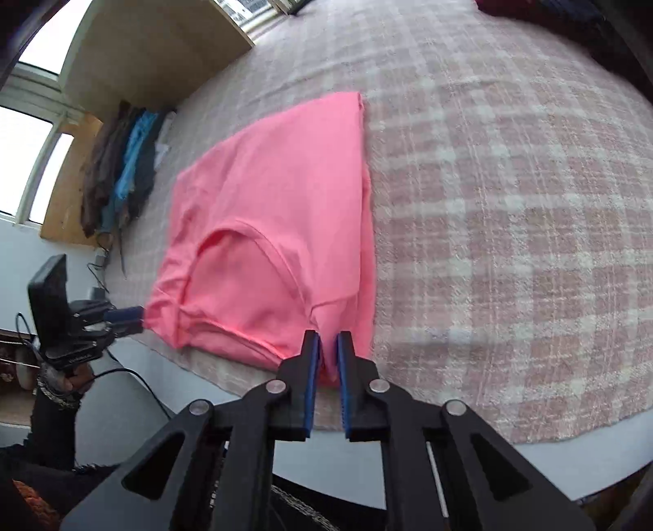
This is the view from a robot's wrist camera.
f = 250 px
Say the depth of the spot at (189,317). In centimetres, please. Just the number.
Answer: 20.9
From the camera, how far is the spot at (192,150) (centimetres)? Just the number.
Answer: 31.7
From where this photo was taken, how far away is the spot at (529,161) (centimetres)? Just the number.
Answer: 11.1
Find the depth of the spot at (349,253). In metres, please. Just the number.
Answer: 0.139
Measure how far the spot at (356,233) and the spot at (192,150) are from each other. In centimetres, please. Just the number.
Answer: 33.1
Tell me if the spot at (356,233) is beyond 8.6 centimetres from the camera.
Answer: yes
